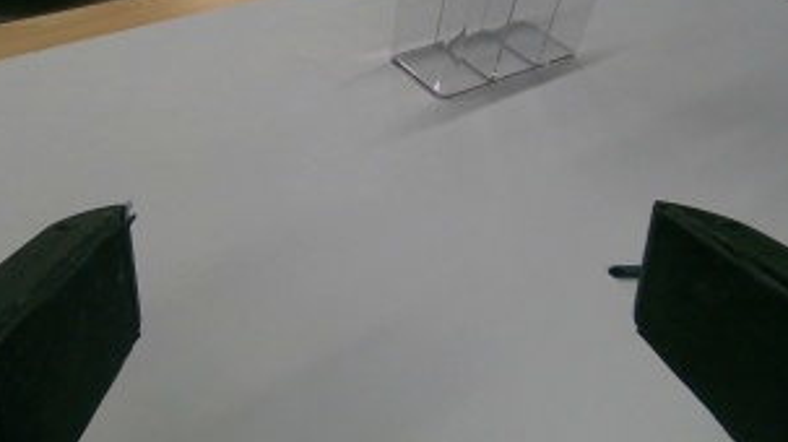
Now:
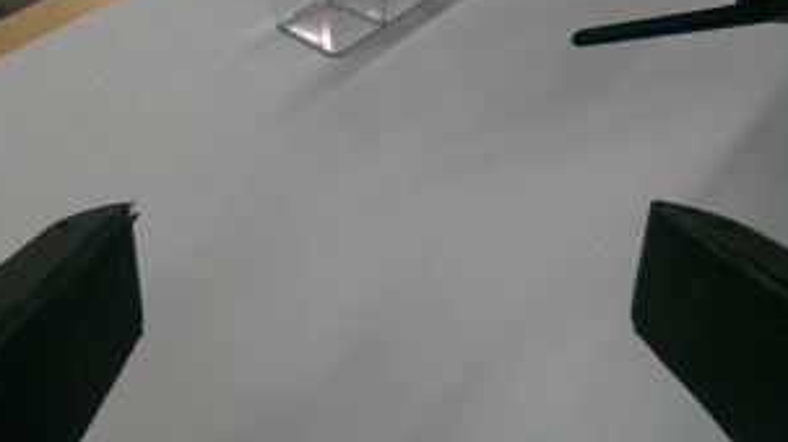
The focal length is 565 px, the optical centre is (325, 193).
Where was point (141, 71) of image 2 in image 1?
[258, 69]
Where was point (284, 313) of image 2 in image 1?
[363, 314]
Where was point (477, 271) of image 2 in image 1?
[550, 321]
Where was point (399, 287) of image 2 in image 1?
[474, 317]
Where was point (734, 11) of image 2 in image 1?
moved
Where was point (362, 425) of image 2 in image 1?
[423, 433]
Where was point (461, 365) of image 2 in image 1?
[524, 402]
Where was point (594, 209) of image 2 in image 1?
hidden
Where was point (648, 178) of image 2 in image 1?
hidden
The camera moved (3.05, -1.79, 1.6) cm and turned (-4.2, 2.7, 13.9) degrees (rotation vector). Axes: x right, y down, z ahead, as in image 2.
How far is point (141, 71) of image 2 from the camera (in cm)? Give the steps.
In image 1: (258, 69)
Lens distortion: small
Without the rotation = (258, 69) rotated by (4.2, -2.7, -13.9) degrees = (196, 48)
Shift in x = 196 - 141 = 55 px
Pixels from centre = 196 - 325 = -129 px
Depth = (focal length * move right - pixels from centre * move ahead) / shift = (565 * 3.05 - (-129) * 1.6) / 55 = (1723.25 - (-206.4)) / 55 = 1929.65 / 55 = 35.1 cm
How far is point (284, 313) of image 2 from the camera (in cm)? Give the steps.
In image 1: (363, 314)
Lens distortion: small
Without the rotation = (363, 314) rotated by (4.2, -2.7, -13.9) degrees = (359, 262)
Shift in x = 359 - 284 = 75 px
Pixels from centre = 359 - 325 = 34 px
Depth = (focal length * move right - pixels from centre * move ahead) / shift = (565 * 3.05 - 34 * 1.6) / 75 = (1723.25 - 54.4) / 75 = 1668.85 / 75 = 22.3 cm
